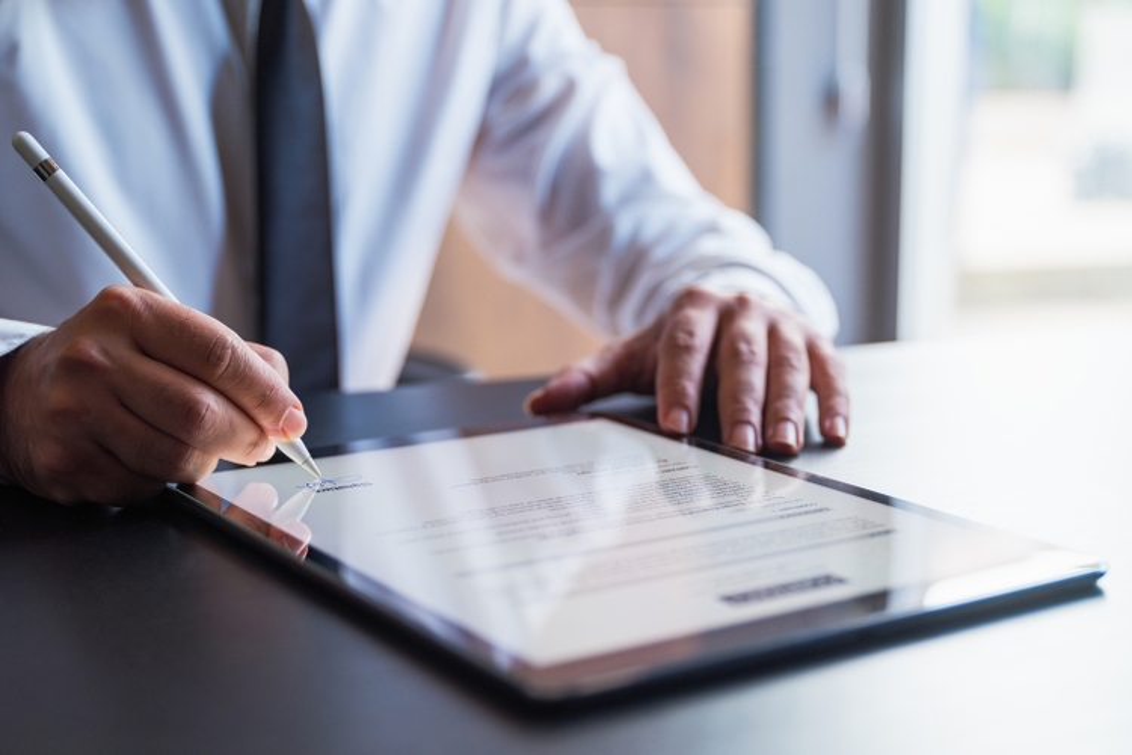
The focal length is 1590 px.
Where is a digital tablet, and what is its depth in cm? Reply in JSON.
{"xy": [616, 551], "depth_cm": 54.7}
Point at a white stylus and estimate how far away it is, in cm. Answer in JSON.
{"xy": [118, 249], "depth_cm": 68.0}
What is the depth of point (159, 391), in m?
0.63
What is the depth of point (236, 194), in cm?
101.1
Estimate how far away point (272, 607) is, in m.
0.53
